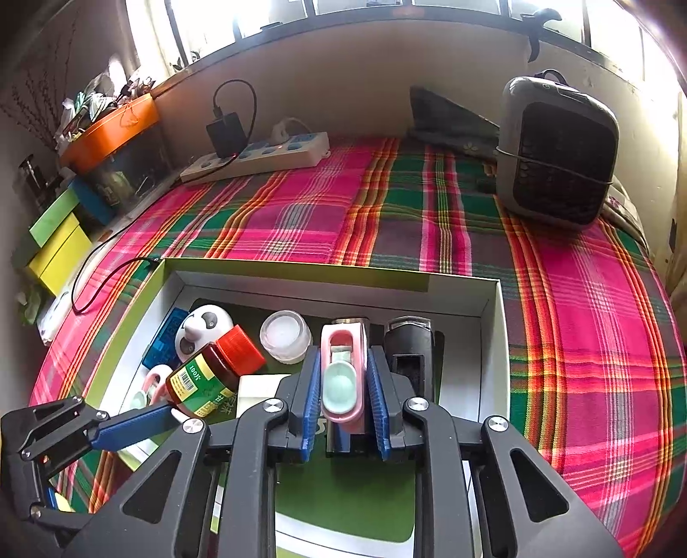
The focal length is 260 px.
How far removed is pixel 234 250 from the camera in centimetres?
23.1

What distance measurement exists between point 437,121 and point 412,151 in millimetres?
64

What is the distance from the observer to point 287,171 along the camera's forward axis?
0.323 metres

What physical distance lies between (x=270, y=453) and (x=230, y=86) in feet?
1.705

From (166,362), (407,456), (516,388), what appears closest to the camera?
(407,456)

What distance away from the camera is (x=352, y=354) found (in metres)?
0.113

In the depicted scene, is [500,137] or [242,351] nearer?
[242,351]

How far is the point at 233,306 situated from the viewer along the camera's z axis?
185 mm

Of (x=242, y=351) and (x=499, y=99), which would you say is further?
(x=499, y=99)

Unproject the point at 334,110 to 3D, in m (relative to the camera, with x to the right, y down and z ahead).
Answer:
(-0.012, -0.279, 0.347)

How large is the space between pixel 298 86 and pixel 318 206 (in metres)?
0.256

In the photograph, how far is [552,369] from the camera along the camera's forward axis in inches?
4.56

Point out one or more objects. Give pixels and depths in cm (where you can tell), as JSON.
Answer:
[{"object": "grey heater", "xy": [558, 154]}, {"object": "black lighter", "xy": [409, 355], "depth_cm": 11.7}, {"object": "white power strip", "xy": [258, 156], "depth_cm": 32.6}]

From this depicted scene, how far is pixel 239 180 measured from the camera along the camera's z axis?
0.342m

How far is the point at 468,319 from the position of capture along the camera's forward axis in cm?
14.5

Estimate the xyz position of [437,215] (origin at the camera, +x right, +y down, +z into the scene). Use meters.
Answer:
(0.086, -0.065, 0.219)

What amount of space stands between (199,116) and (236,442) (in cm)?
56.8

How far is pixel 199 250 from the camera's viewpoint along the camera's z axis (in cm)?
24.2
